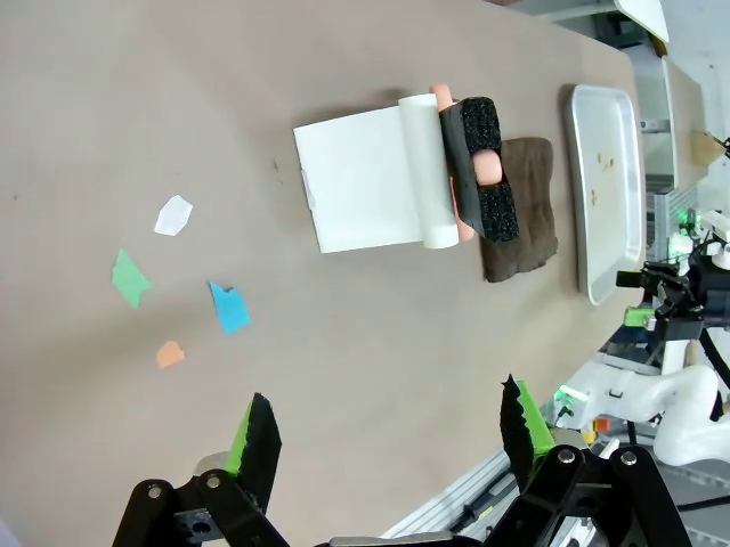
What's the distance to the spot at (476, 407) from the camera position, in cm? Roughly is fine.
51 cm.

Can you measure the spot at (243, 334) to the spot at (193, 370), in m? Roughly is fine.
0.05 m.

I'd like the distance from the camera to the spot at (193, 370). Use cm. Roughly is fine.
28 cm.

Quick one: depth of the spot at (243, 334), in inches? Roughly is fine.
12 in.

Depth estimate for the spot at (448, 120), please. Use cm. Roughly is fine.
24 cm.

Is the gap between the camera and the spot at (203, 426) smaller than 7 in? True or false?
False.

